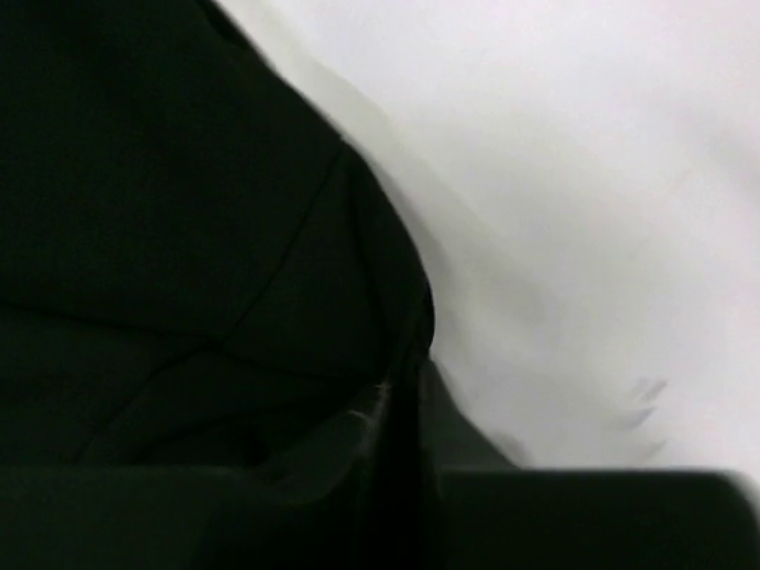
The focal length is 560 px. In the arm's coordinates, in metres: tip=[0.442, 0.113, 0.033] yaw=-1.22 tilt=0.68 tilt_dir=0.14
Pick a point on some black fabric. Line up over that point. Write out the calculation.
Black fabric: pixel (133, 177)
Going straight down, the gripper lands at: (403, 358)
Gap right in the image ≈ -0.069 m
Gap up in the image ≈ 0.051 m
Image right, in the arm's axes = (cos(yaw), sin(yaw)) = (cos(-1.22), sin(-1.22)) = (0.344, -0.939)
Image up, in the arm's axes = (-sin(yaw), cos(yaw)) = (0.939, 0.344)
Move = gap right · image right + gap up · image up = -0.069 · (0.344, -0.939) + 0.051 · (0.939, 0.344) = (0.024, 0.082) m
New position = tip + move = (0.442, 0.113) + (0.024, 0.082) = (0.466, 0.195) m
Distance to move = √(0.024² + 0.082²) = 0.085 m
Lined up before the move (within 0.02 m)? 0.085 ≥ 0.02, so no
